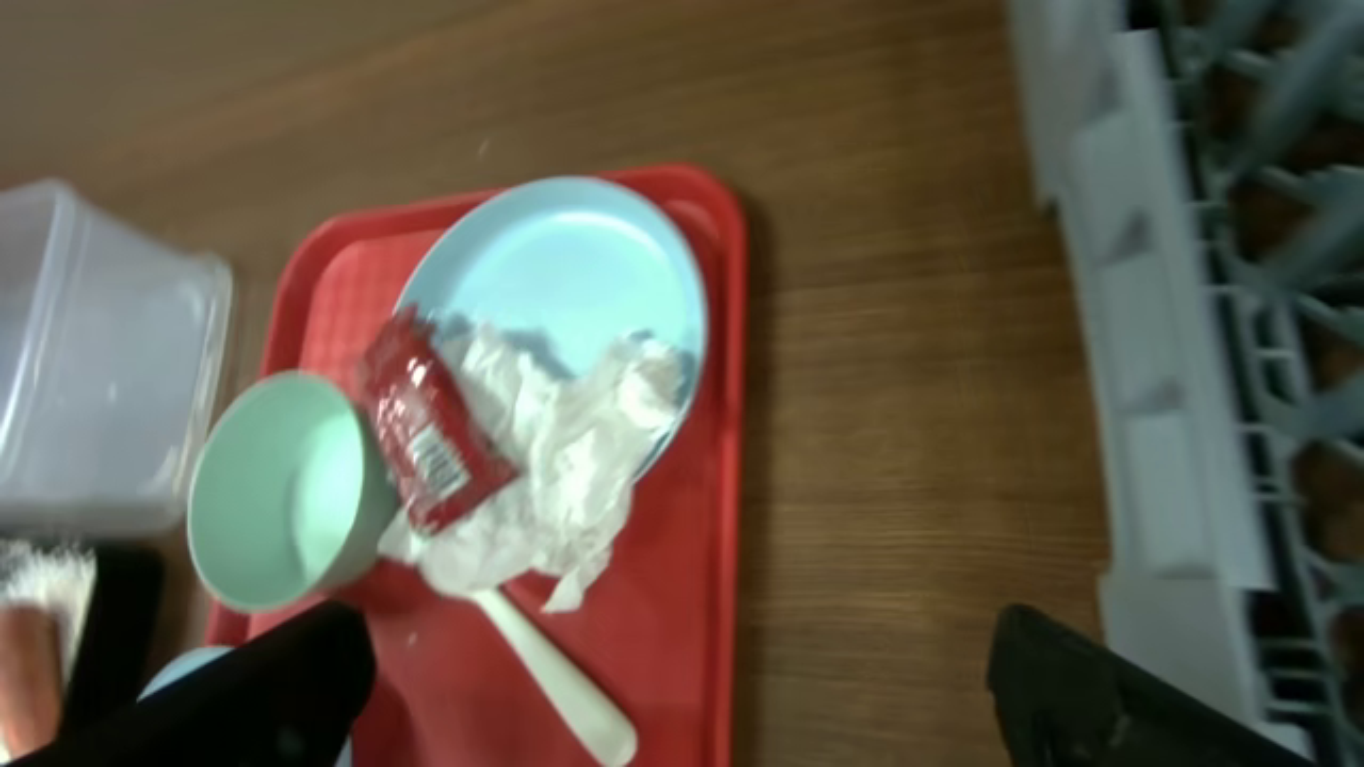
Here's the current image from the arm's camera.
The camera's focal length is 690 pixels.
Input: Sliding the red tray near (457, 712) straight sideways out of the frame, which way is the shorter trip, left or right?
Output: left
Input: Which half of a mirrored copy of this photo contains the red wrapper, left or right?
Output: right
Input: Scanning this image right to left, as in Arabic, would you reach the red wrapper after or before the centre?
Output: after
